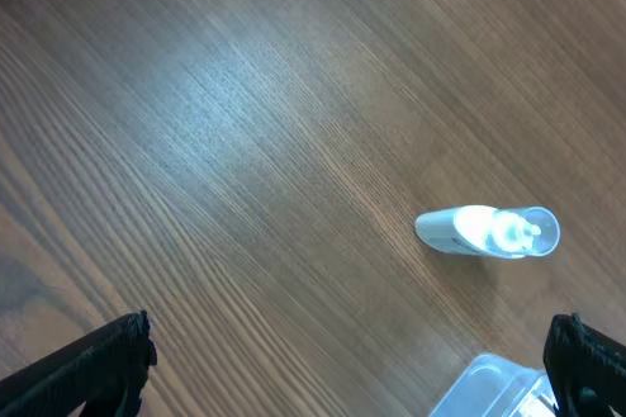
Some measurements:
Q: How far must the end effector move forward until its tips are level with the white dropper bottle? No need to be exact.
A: 17 cm
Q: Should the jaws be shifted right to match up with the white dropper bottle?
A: yes
